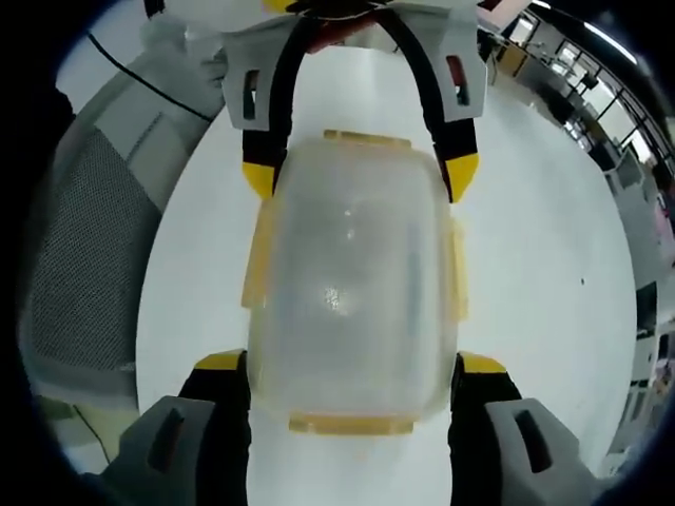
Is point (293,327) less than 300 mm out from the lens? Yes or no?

Yes

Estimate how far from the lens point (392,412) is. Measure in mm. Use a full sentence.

Point (392,412) appears at a camera distance of 103 mm.

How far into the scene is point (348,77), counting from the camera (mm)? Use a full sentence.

The camera depth at point (348,77) is 282 mm.

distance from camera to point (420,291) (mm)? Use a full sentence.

The distance from the camera to point (420,291) comes out to 129 mm.

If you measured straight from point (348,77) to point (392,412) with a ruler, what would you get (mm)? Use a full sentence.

The real-world distance between point (348,77) and point (392,412) is approximately 425 mm.

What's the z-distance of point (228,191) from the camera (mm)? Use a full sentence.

The camera depth at point (228,191) is 200 mm.

